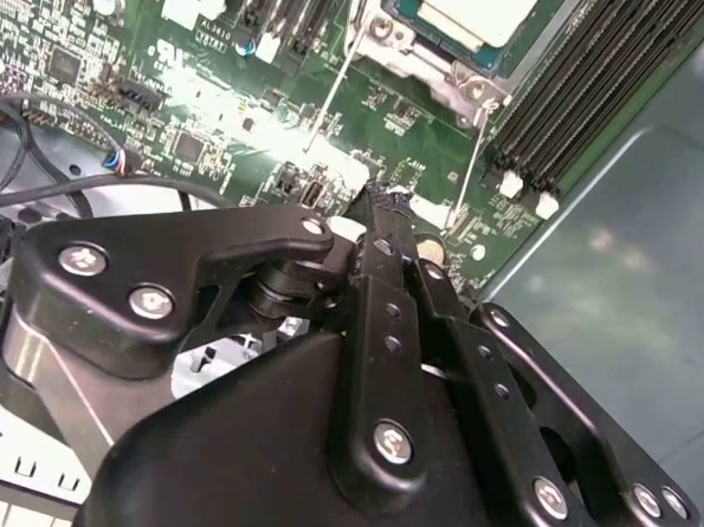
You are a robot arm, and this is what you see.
(1) How far away from the viewer does the point at (15, 450) sit? Report lengths in inches. Roughly is fine. Answer in a sentence.
Solution: Measured from the camera, the point at (15, 450) is 8 inches away.
(2) need distance the point at (27, 506) to the point at (139, 112)
Report lengths in inches. Roughly is fine. Answer in a sentence.
Solution: As the crow flies, the point at (27, 506) to the point at (139, 112) is 7 inches.
(3) Looking at this photo, is the point at (139, 112) farther from the camera than the point at (85, 440)? True or false?
Solution: true
(4) Compute the depth of the point at (349, 145) in camera coordinates. Report lengths in inches. Roughly is fine. Answer in a sentence.
Solution: The point at (349, 145) is at a depth of 8 inches.
(5) distance camera the point at (587, 463)
Report lengths in inches. Roughly is fine. Answer in a sentence.
Solution: Along the camera's viewing axis, the point at (587, 463) is 4 inches out.
(6) What distance is the point at (27, 506) from the camera at? Report lengths in inches. Roughly is fine. Answer in a sentence.
Solution: The point at (27, 506) has a depth from the camera of 9 inches.
(7) Camera distance of the point at (174, 154)? Report lengths in inches. Roughly is fine. Answer in a sentence.
Solution: The estimated depth of the point at (174, 154) from the camera is 8 inches.
